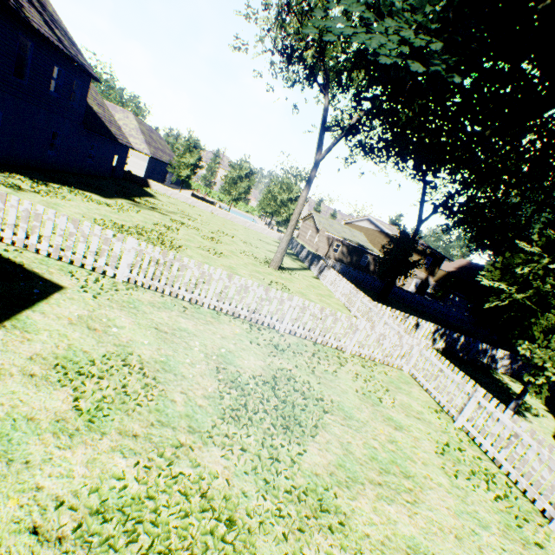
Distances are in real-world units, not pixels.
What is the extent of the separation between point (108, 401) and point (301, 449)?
3156 millimetres

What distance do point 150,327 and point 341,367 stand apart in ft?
17.8

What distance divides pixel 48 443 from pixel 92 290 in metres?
4.26

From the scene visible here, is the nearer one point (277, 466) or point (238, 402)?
point (277, 466)

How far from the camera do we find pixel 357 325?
9.22m

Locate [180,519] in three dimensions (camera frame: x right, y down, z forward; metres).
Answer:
(-1.07, 2.68, 3.06)

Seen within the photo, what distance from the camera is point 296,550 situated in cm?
320

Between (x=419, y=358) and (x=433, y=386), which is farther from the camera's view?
(x=419, y=358)

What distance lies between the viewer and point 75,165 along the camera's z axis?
21.5m

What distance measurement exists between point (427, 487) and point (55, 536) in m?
5.61

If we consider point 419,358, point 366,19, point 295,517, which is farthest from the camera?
point 366,19

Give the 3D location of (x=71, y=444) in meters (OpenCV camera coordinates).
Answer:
(-2.48, 2.01, 3.34)

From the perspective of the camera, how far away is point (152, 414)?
13.7ft

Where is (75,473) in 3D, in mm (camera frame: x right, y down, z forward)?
(-2238, 2180, 3080)

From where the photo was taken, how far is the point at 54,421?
351cm

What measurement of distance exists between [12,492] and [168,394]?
2101mm

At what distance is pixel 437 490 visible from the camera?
5109 mm

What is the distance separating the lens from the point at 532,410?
39.0 feet

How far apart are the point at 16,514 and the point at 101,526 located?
76 centimetres

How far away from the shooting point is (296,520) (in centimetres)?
357

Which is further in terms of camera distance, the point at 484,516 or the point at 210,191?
the point at 210,191

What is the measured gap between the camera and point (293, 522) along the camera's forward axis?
3512 millimetres

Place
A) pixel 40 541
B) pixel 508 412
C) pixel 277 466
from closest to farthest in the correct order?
pixel 40 541, pixel 277 466, pixel 508 412
